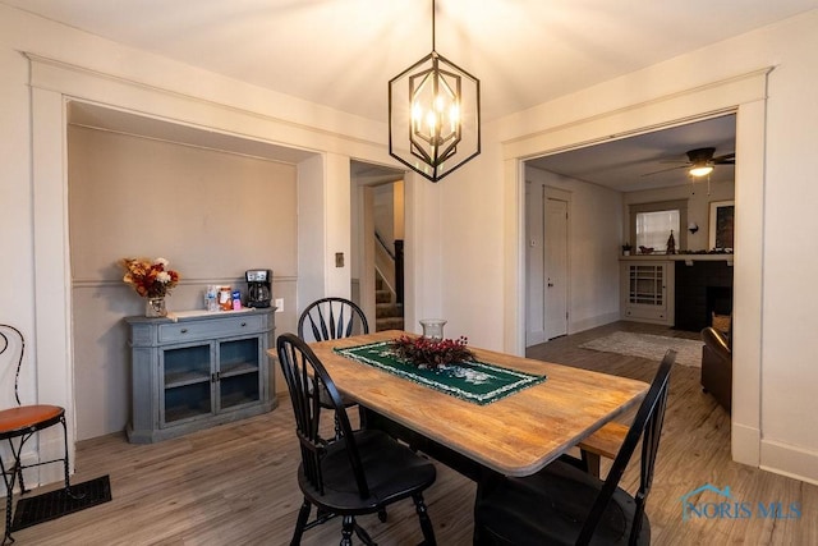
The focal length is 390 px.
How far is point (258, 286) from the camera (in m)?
3.27
